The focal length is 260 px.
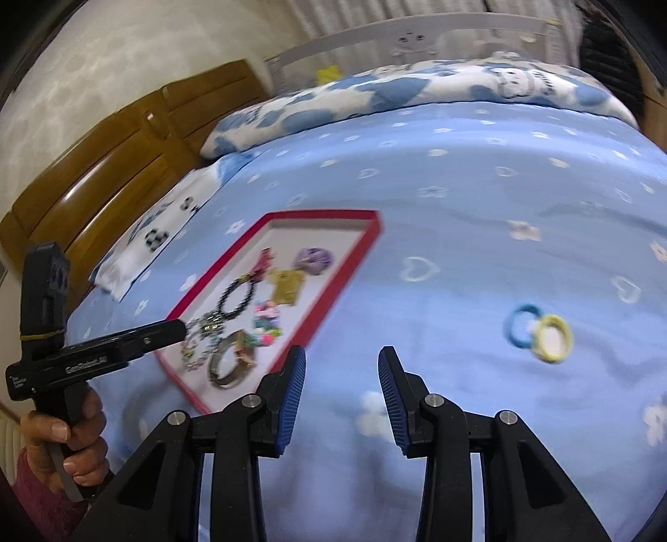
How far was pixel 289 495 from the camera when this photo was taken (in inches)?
5.44

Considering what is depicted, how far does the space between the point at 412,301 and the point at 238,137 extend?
1146 millimetres

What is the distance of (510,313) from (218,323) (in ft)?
1.04

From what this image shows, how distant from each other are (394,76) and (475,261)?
96.1cm

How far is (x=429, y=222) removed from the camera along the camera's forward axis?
296 millimetres

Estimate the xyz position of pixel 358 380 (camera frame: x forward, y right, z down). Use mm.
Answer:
(193, 16, 74)

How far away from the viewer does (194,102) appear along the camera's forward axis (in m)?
0.93

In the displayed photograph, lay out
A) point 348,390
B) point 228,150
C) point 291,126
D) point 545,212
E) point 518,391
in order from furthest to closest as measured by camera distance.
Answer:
point 228,150 > point 291,126 > point 545,212 > point 348,390 > point 518,391

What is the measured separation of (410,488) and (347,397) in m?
0.09

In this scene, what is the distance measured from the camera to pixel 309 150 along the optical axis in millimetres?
664

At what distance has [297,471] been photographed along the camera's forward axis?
0.15 meters

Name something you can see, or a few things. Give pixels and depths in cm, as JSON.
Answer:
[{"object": "blue bedspread", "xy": [459, 188], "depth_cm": 32.4}]

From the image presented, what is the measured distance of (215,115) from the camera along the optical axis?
1053mm

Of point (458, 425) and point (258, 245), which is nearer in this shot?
point (458, 425)

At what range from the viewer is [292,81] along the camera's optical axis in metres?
1.32

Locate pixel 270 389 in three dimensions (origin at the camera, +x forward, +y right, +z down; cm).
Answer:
(8.4, -2.4, 3.7)

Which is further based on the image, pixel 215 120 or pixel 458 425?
pixel 215 120

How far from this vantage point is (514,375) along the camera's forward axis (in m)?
0.15
